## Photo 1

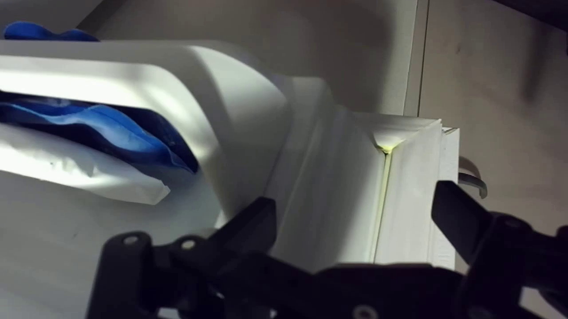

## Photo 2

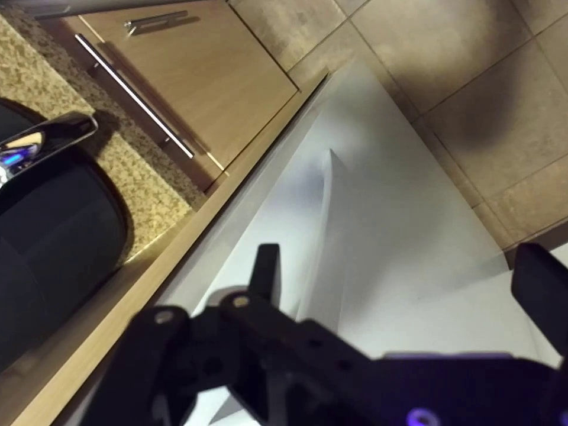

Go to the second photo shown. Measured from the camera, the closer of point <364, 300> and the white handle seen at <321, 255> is the white handle seen at <321, 255>.
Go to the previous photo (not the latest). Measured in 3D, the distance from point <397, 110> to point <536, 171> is 45 centimetres.
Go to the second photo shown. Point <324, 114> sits 65 centimetres from the camera.
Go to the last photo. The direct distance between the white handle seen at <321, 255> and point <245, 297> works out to 19 centimetres.
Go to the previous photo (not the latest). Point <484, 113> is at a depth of 101 centimetres.
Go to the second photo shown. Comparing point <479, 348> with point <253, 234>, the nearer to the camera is point <253, 234>.
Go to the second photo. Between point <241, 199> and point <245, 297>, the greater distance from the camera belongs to point <241, 199>.
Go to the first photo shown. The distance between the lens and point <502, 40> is 121 centimetres.
